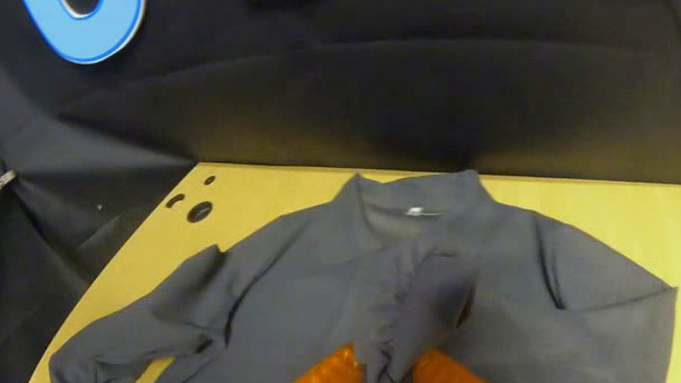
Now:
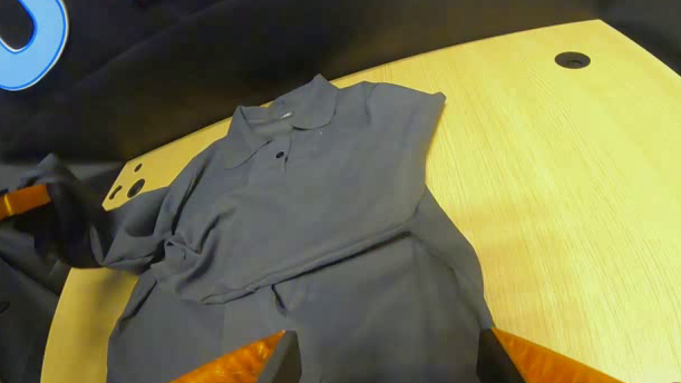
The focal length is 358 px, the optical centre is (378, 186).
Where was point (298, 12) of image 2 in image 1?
[494, 92]
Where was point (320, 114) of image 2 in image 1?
[471, 236]
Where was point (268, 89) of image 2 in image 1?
[396, 158]
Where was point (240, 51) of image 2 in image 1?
[386, 112]
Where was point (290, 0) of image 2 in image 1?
[492, 73]
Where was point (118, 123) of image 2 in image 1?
[196, 132]
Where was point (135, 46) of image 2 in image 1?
[234, 58]
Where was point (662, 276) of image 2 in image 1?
out of view
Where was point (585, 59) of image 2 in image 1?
out of view
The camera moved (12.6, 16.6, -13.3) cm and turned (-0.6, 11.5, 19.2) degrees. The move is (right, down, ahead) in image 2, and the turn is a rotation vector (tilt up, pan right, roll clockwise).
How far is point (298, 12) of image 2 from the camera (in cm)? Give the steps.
In image 1: (494, 92)
Lens distortion: too large to triangulate
Depth ≈ 46.2 cm
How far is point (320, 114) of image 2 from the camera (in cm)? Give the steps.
In image 1: (471, 236)
Lens distortion: too large to triangulate
Depth ≈ 54.6 cm
